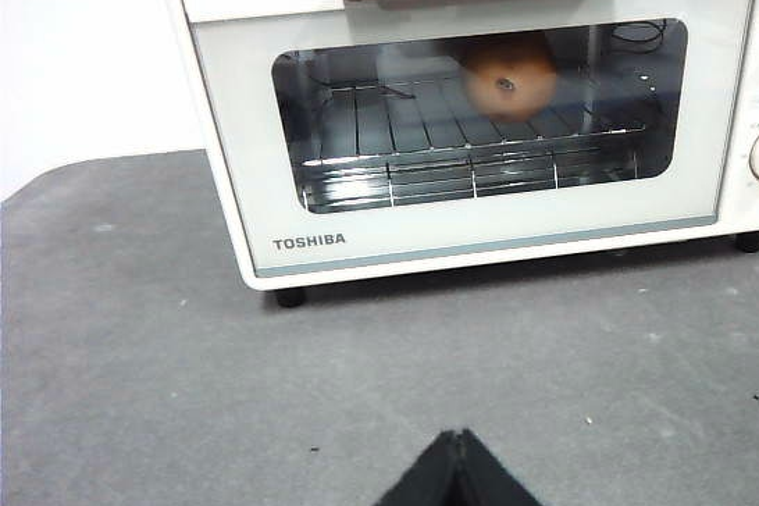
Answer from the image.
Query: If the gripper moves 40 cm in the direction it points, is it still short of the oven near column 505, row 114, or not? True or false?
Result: false
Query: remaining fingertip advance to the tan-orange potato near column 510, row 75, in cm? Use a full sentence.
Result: Looking down the gripper's axis, the fingertips are behind the tan-orange potato near column 510, row 75 by 25.9 cm.
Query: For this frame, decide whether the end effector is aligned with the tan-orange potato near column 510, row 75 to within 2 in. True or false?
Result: false
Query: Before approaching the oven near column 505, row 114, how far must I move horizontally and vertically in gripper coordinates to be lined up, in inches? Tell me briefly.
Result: Shift 1.1 in right and 2.2 in up.
